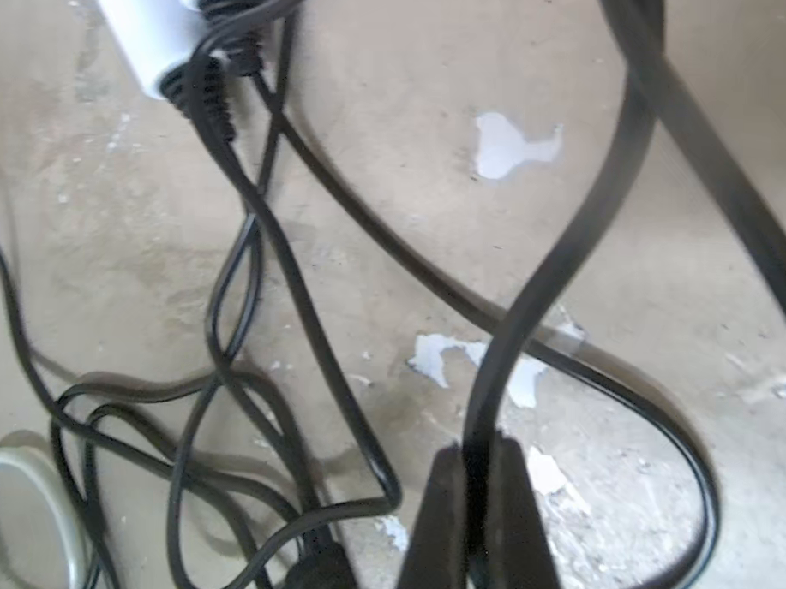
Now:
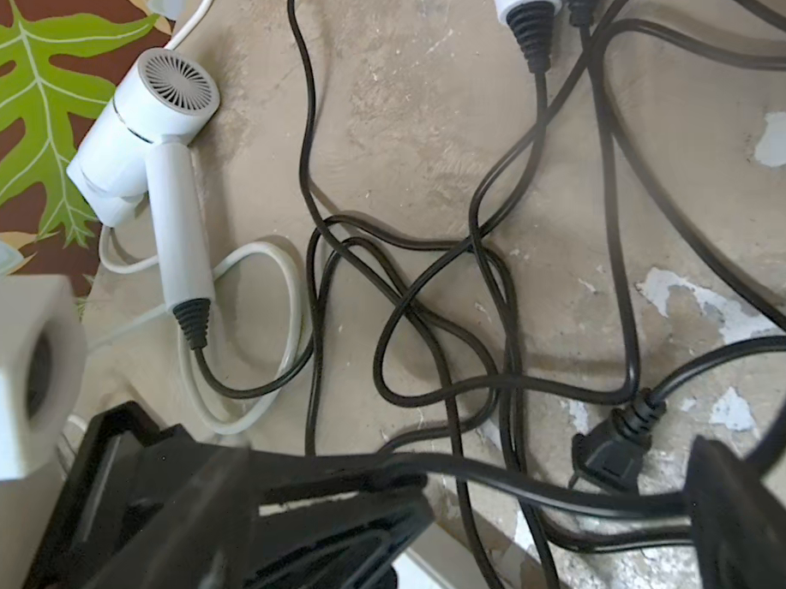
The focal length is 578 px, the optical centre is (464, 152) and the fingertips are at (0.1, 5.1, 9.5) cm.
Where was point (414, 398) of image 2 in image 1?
out of view
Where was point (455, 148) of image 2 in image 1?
[176, 260]
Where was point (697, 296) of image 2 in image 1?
[470, 354]
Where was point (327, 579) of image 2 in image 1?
out of view
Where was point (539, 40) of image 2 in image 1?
[215, 106]
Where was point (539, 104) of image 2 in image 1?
[234, 181]
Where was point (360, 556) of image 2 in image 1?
out of view
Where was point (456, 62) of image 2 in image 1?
[144, 153]
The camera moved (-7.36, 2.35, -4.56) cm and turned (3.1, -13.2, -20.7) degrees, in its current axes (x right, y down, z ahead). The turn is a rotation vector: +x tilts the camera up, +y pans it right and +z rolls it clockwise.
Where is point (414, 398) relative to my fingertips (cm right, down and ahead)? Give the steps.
Match in image 1: out of view, so can't triangulate
Depth ~ 28.6 cm
Right of the camera ~ -2.5 cm
Down from the camera ~ 11.4 cm
Offset = (right, down, depth) - fingertips = (-2.5, 11.4, 28.6) - (0.1, 5.1, 9.5) = (-2.6, 6.3, 19.1) cm
Between the fingers? no
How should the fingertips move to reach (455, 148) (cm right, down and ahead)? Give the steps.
Match in image 1: (176, 260)
Lens distortion: small
Without the rotation = (176, 260) rotated by (-3.1, 13.2, 20.7) degrees = (301, 203)
Shift in x = 301 - 455 = -154 px
Pixels from centre = 301 - 464 = -163 px
Depth = (focal length * move right - pixels from centre * move ahead) / shift = (578 * (-7.36) - (-163) * (-4.56)) / (-154) = (-4254.08 - 743.28) / (-154) = -4997.36 / (-154) = 32.5 cm
Right of the camera = (x - centre x) * depth / focal length = (455 - 464) * 32.5 / 578 = -0.5 cm
Down from the camera = (y - centre y) * depth / focal length = (148 - 152) * 32.5 / 578 = -0.2 cm
Offset = (right, down, depth) - fingertips = (-0.5, -0.2, 32.5) - (0.1, 5.1, 9.5) = (-0.6, -5.3, 23.0) cm
Between the fingers? no
